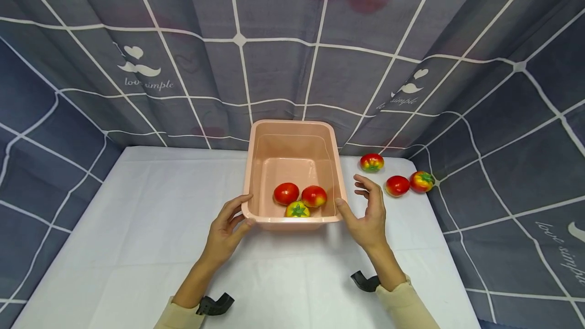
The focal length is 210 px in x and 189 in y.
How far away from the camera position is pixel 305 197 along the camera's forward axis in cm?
56.8

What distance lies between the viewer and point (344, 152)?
0.717m

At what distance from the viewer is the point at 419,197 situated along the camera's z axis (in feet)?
2.231

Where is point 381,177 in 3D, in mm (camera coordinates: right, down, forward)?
(295, 50, 719)

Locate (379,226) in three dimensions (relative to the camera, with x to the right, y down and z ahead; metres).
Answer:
(0.162, 0.134, 0.407)

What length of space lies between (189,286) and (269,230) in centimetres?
22.8

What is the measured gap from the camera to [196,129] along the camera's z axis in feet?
2.081

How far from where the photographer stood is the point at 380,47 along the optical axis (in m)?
0.413

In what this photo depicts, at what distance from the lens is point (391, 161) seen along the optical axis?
0.770 meters

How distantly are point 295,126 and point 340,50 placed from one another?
0.237 metres

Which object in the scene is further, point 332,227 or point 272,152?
point 272,152

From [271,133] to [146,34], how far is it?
1.151 ft

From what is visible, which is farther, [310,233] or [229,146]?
[229,146]

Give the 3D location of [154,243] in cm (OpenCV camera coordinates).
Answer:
(-36.0, 22.7, 54.2)

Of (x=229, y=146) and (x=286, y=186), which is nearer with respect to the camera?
(x=286, y=186)

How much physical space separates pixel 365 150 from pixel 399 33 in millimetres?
407

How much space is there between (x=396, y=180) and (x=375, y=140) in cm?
15.8

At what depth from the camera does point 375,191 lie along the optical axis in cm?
41.3

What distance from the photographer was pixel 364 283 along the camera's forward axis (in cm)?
44.3

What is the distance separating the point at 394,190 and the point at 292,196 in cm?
32.1

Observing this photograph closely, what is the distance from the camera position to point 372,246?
403 mm
